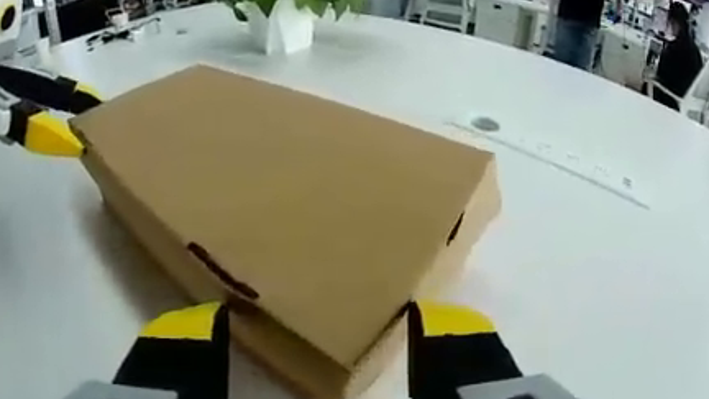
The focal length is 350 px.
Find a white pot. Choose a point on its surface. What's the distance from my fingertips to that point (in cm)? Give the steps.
Where the fingertips would meet: at (341, 295), depth: about 12.8 cm
White pot: at (284, 33), depth: about 67.4 cm
Forward = object depth - fingertip depth = 67.4 - 12.8 = 54.6 cm
Right of the fingertips: about -6.8 cm
Down from the fingertips: about -30.2 cm
Total distance = sqrt(forward^2 + right^2 + down^2) = sqrt(54.6^2 + (-6.8)^2 + (-30.2)^2) = 62.8 cm
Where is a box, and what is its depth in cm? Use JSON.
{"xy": [302, 209], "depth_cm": 14.5}
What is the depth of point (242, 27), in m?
1.01
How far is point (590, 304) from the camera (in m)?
0.18
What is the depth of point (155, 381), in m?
0.06
